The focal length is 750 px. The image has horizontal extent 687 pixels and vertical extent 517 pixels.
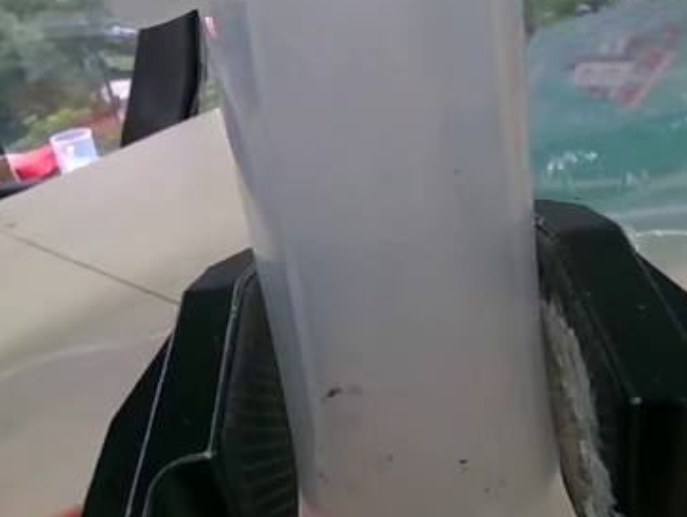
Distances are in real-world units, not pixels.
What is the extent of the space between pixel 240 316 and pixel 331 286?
10 mm

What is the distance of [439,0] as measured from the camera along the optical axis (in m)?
0.071

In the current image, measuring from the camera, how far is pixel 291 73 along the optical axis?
2.90 inches

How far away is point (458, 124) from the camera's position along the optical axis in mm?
74

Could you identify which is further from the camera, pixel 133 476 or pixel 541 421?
pixel 541 421

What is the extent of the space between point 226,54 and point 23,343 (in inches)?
14.69

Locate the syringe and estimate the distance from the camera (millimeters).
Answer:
(389, 251), 76 millimeters

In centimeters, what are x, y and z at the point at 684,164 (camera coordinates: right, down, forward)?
(16.3, -4.5, 36.0)

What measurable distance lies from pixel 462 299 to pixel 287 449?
26mm

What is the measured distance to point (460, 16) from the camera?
72 mm

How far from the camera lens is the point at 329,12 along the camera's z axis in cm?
7.1

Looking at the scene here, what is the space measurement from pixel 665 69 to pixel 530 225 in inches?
14.03

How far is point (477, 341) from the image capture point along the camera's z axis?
81 mm

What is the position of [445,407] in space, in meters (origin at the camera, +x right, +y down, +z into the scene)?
(0.011, 0.016, 0.082)

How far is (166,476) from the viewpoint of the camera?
6.2cm

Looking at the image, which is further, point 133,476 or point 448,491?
point 448,491

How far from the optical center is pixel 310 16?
0.071 m
